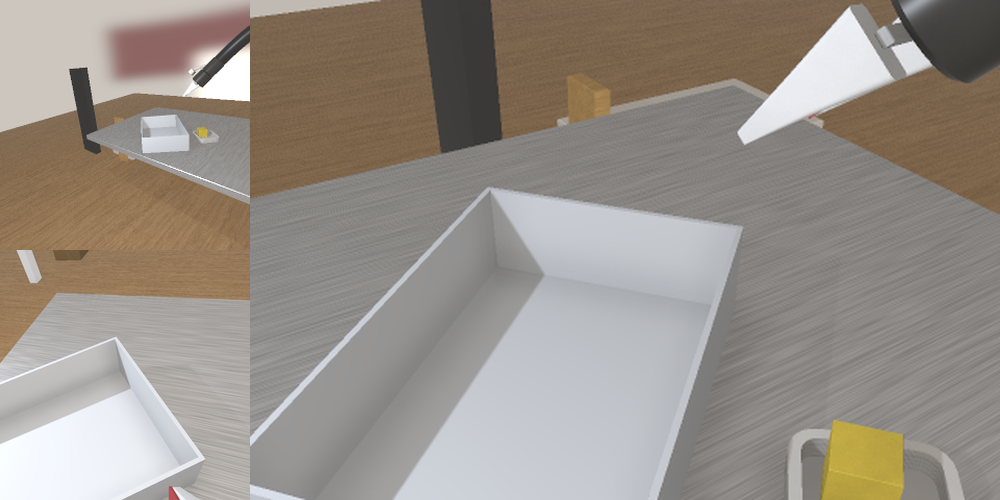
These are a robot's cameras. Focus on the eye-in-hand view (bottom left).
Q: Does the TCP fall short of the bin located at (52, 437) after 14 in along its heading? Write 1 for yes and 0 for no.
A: 0
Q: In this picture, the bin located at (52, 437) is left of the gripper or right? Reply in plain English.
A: To grasp the bin located at (52, 437), the jaws have to slide left.
